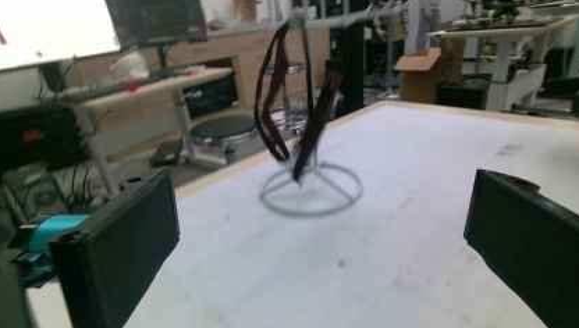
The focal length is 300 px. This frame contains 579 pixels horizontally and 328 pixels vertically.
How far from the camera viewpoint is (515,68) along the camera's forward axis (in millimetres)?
2086

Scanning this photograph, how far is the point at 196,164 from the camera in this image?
2.156 m

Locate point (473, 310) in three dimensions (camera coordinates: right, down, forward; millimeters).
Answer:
(138, 110, 223)

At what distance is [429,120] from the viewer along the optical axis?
607 millimetres

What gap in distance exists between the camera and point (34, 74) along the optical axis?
89.04 inches

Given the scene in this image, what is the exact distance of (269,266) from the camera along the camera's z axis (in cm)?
28.7

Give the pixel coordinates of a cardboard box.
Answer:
(421, 71)

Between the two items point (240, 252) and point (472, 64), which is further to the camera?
point (472, 64)

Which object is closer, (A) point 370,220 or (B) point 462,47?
(A) point 370,220

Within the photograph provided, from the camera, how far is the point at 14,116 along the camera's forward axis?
2.033 m

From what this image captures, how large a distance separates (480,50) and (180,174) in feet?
13.494

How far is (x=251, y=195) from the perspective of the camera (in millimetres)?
411

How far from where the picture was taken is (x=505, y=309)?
0.221 m

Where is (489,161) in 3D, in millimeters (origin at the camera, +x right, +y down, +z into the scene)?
(285, -3, 427)

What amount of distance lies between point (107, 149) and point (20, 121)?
0.954m

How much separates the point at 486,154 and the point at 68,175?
2.484 metres

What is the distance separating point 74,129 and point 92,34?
1143 mm

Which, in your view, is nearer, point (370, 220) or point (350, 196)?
point (370, 220)
